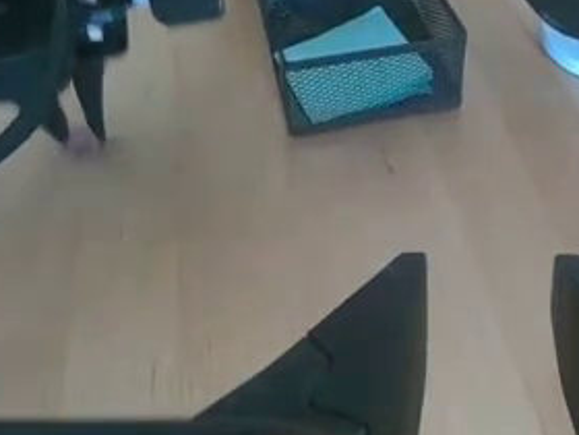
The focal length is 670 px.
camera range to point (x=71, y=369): 12.2 in
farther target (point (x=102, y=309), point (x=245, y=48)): point (x=245, y=48)
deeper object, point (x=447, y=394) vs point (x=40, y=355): point (x=40, y=355)
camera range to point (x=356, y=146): 14.8 in
